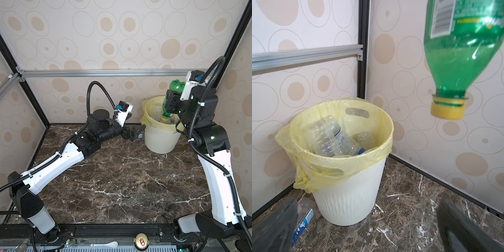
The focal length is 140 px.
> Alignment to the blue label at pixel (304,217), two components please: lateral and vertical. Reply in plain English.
For the TCP to aim directly at the blue label at pixel (304,217), the required in-plane correction is 184 mm to the left and 325 mm down.
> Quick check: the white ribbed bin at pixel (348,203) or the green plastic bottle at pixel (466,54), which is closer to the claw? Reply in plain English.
Of the green plastic bottle at pixel (466,54) and the white ribbed bin at pixel (348,203), the fingertips are closer to the green plastic bottle.
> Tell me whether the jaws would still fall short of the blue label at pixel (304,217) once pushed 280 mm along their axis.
Nope.
